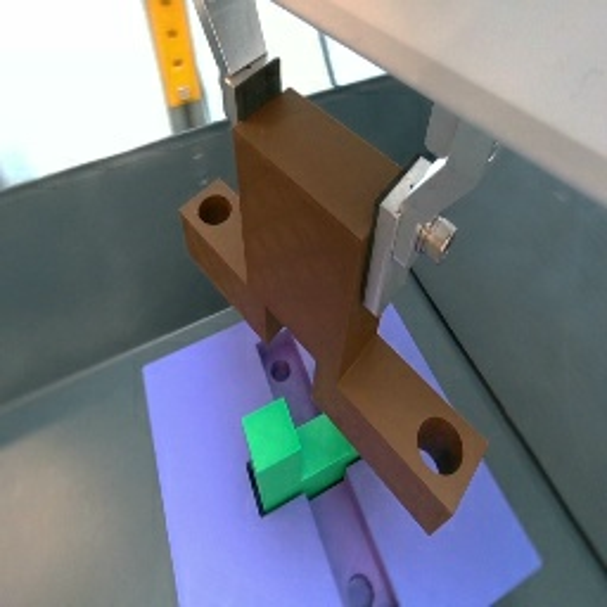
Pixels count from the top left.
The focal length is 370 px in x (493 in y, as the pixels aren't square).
please estimate depth for the surface at (271, 354) 35.0 centimeters.
Tell me the distance from the viewpoint to the surface at (503, 283). 36.6 centimeters.
What depth would a depth sensor at the camera report for the surface at (228, 36)? 12.6 centimeters.
How far away does the surface at (593, 394) sit from the point where this was shot? 30.6 centimeters.
distance camera the surface at (269, 280) 16.9 centimeters.
am i right that the surface at (266, 124) is further from camera than the surface at (307, 461) No.
